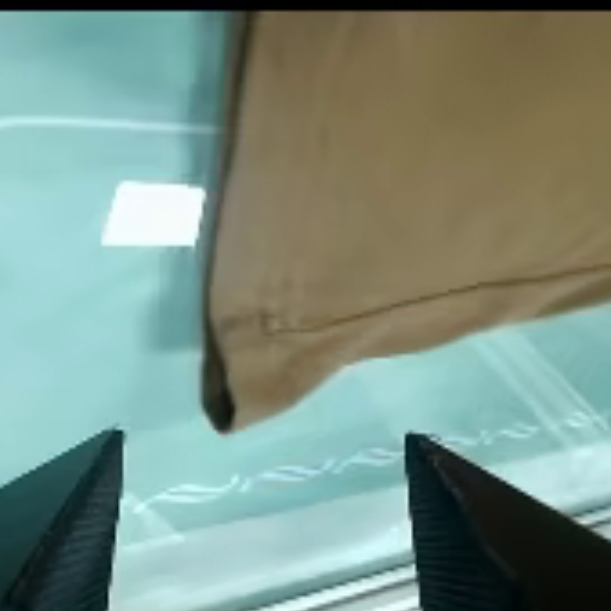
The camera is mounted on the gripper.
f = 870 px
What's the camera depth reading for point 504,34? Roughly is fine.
20 centimetres or so.
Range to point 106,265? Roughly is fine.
It's about 18 centimetres away.
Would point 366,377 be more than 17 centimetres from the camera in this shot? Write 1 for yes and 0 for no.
1
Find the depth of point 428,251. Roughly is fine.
Close to 23 centimetres.
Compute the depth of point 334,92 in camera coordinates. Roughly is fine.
Close to 18 centimetres.
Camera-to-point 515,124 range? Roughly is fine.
About 22 centimetres from the camera.
